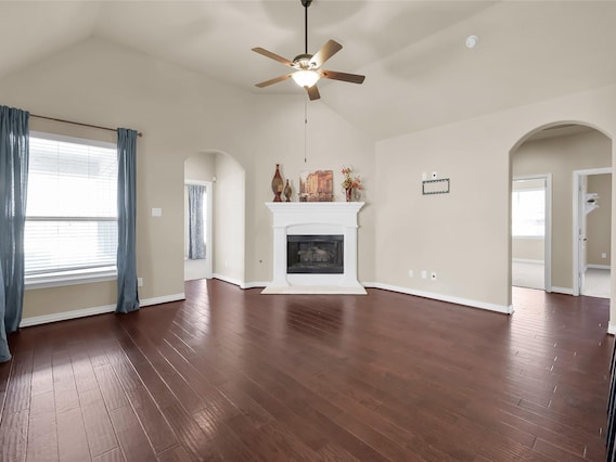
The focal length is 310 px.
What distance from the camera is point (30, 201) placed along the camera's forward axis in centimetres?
361

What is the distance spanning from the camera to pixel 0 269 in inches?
113

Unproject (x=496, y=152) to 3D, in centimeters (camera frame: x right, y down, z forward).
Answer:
(260, -108, 410)

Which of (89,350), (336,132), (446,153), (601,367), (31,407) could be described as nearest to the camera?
(31,407)

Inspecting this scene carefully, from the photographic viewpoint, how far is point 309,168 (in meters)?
5.69

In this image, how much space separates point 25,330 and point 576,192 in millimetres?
8149

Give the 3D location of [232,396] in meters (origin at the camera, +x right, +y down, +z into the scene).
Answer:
(-0.52, 1.16, 2.16)

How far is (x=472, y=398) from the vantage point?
6.81 ft

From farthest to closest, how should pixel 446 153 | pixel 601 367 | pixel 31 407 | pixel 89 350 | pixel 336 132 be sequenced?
pixel 336 132, pixel 446 153, pixel 89 350, pixel 601 367, pixel 31 407

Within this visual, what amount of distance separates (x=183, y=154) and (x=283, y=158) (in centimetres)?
174

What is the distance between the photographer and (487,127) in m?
4.19

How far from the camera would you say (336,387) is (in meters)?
2.24

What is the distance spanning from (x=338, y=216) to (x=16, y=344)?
4.45 meters

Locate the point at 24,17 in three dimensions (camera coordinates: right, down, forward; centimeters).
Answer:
(-242, -182, 272)

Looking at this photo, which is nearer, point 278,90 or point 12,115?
point 12,115

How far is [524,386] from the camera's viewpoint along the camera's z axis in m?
2.22

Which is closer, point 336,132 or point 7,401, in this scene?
point 7,401

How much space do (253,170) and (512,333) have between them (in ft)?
15.0

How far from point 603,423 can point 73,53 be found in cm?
606

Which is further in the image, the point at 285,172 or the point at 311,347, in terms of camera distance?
the point at 285,172

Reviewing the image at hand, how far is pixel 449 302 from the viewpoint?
4.61 metres

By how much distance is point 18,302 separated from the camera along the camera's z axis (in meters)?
3.43

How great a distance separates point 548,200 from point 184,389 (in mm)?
6394
